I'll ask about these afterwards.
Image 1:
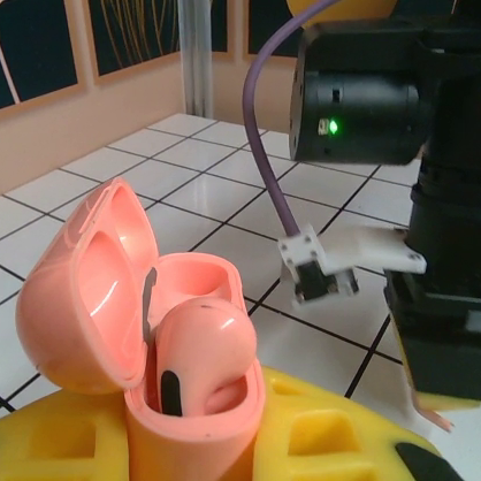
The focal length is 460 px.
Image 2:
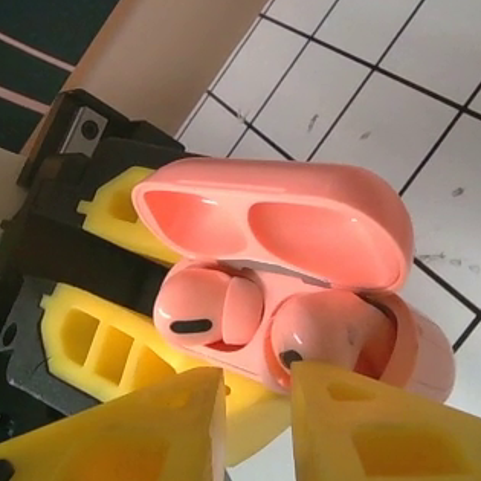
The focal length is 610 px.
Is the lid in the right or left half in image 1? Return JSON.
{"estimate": "left"}
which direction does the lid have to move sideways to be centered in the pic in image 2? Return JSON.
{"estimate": "left"}
